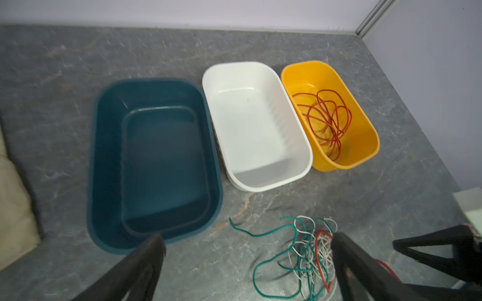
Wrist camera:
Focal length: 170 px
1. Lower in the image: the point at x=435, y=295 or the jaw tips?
the point at x=435, y=295
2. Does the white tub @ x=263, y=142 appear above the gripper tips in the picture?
yes
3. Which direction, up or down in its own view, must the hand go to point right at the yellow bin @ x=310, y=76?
up
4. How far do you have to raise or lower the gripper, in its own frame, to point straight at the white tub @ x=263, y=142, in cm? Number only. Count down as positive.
6.6
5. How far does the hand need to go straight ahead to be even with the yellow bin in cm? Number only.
41.0
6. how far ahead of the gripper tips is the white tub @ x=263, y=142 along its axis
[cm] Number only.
27.1
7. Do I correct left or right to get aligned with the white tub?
right
